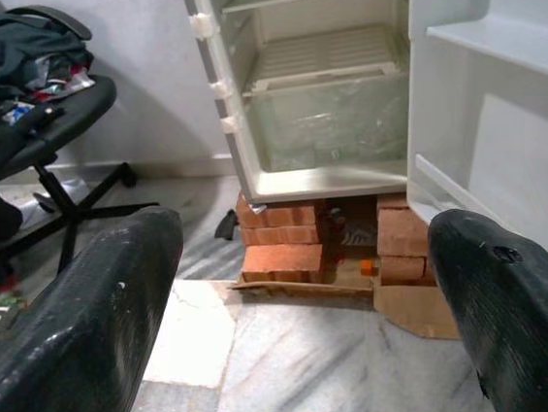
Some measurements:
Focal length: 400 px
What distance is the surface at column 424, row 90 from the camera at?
The surface at column 424, row 90 lies at roughly 23.6 inches from the camera.

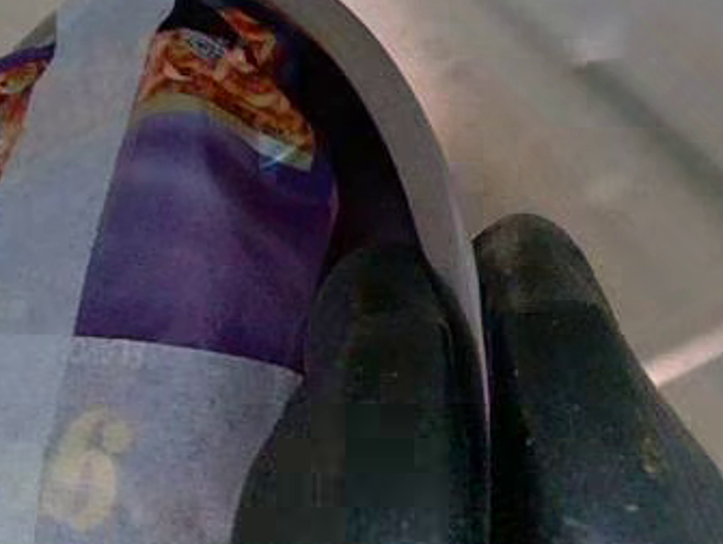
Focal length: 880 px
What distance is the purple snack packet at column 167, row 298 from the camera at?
The purple snack packet at column 167, row 298 lies at roughly 4.2 inches from the camera.

